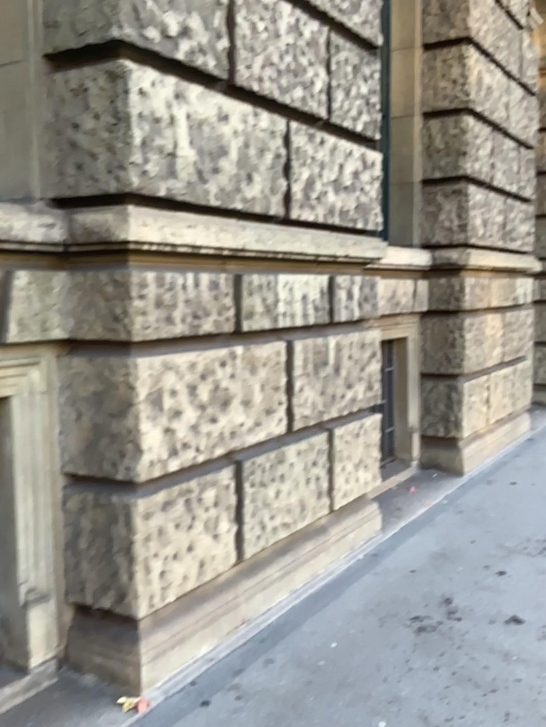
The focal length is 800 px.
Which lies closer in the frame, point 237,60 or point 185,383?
point 185,383

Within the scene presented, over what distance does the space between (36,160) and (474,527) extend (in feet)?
11.0

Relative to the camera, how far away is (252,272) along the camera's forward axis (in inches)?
138

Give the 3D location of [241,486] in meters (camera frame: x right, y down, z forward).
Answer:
(-0.14, 0.54, 3.47)

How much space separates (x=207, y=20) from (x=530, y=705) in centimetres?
286

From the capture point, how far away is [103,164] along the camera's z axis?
284cm

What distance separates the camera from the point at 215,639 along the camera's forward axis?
3296mm

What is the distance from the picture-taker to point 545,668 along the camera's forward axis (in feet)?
10.3

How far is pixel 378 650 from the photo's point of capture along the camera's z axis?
3286 mm

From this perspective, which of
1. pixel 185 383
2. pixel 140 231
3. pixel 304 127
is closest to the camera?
pixel 140 231

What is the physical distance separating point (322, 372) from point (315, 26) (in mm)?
1709

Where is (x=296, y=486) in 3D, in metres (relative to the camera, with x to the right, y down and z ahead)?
(0.12, 0.61, 3.91)

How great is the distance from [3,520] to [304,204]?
78.4 inches

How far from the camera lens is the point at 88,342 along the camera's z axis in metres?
2.90

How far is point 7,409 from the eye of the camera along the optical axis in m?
2.85

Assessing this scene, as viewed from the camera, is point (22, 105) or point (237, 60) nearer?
point (22, 105)

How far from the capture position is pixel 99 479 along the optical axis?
2.95 metres

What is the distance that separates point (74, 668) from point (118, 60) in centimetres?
221

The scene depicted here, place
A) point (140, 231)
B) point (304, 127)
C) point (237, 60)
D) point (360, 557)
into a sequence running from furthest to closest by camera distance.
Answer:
point (360, 557), point (304, 127), point (237, 60), point (140, 231)

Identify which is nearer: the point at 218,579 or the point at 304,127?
the point at 218,579

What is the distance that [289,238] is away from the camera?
3717 mm

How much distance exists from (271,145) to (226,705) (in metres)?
2.32

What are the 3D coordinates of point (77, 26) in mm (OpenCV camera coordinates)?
(-688, -1186, 2807)
